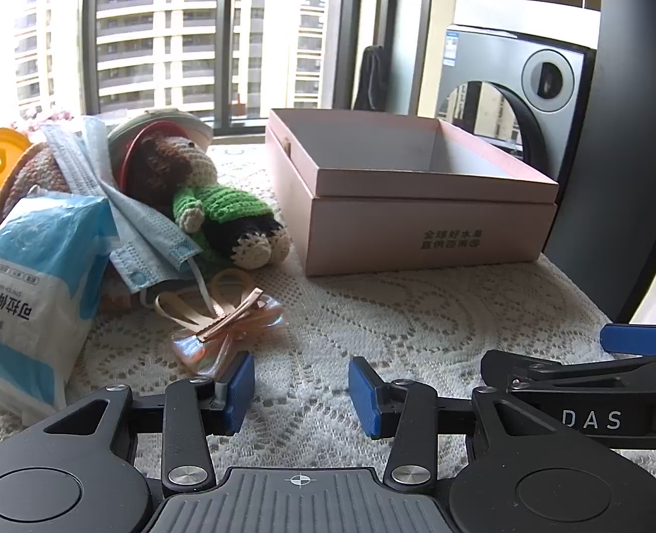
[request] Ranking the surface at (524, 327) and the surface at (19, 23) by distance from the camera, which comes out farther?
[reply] the surface at (19, 23)
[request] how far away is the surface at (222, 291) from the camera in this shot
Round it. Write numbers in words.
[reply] twenty centimetres
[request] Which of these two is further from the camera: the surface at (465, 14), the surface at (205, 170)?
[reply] the surface at (465, 14)
